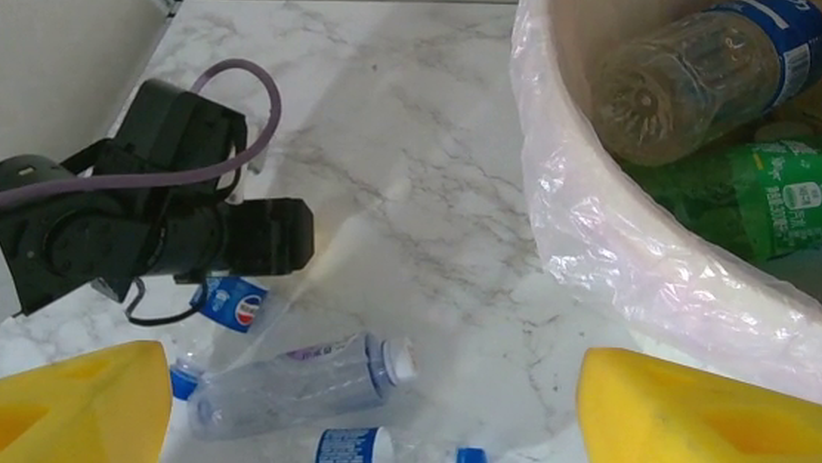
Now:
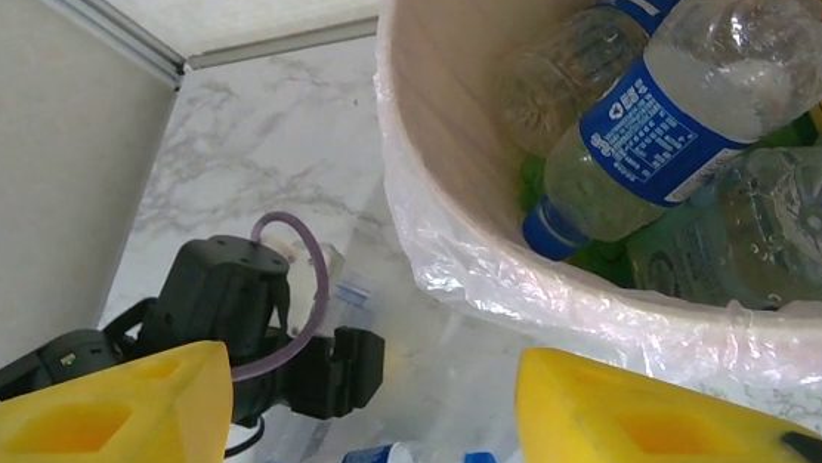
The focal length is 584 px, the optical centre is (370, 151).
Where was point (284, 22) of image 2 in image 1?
out of view
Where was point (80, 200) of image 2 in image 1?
[43, 112]
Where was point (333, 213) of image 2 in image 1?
[333, 179]
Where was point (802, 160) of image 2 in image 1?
out of view
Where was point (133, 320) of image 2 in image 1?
moved
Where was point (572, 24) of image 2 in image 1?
[696, 22]
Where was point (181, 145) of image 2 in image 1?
[167, 75]
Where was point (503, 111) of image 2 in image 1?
[603, 101]
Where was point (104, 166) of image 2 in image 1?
[76, 80]
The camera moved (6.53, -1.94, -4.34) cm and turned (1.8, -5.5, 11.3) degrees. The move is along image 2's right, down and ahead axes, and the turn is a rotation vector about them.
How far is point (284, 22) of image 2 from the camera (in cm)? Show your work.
Same point in image 1: out of view, so can't triangulate
Estimated depth ≈ 78.2 cm
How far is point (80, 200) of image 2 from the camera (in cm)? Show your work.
Same point in image 1: (43, 112)
Lens distortion: small
With the camera's turn undone = (43, 112) rotated by (-1.8, 5.5, -11.3) degrees = (113, 188)
Shift in x = 113 - 80 = 33 px
Pixels from centre = 113 - 370 = -257 px
Depth = (focal length × move right - pixels from centre × move ahead) / shift = (584 × 6.53 - (-257) × (-4.34)) / 33 = (3813.52 - 1115.38) / 33 = 2698.14 / 33 = 81.8 cm
